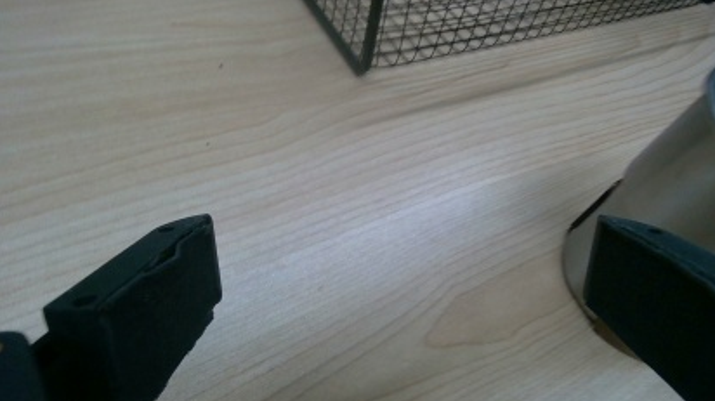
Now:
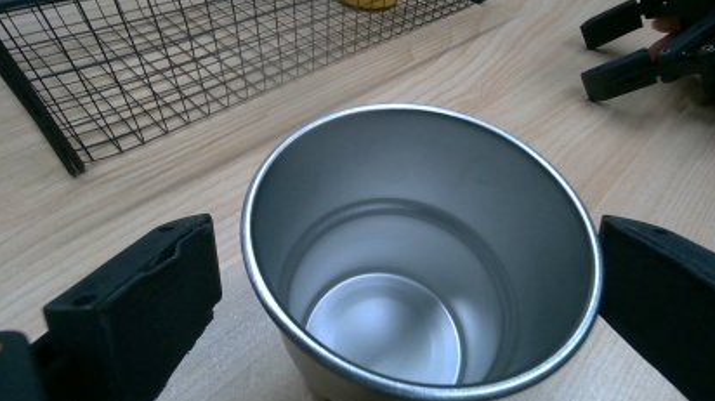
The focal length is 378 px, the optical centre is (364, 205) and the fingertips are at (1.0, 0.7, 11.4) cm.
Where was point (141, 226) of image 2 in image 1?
[416, 131]
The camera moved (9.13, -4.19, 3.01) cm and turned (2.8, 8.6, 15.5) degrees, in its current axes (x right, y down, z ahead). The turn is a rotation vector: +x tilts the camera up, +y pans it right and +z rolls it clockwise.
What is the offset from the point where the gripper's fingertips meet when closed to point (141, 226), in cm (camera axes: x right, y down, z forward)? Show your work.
Same point in image 1: (416, 131)
Lens distortion: small
Corrected for the turn = (416, 131) rotated by (-2.8, -8.6, -15.5) degrees = (341, 147)
Shift in x = 341 − 141 = 200 px
Pixels from centre = 341 − 364 = -23 px
Depth = (focal length × move right − pixels from centre × move ahead) / shift = (378 × 9.13 − (-23) × 3.01) / 200 = (3451.14 − (-69.23)) / 200 = 3520.37 / 200 = 17.6 cm
Right of the camera = (x − centre x) × depth / focal length = (141 − 364) × 17.6 / 378 = -10.4 cm
Down from the camera = (y − centre y) × depth / focal length = (226 − 205) × 17.6 / 378 = 1.0 cm
Offset = (right, down, depth) − fingertips = (-10.4, 1.0, 17.6) − (1.0, 0.7, 11.4) = (-11.4, 0.3, 6.2) cm
Between the fingers? no
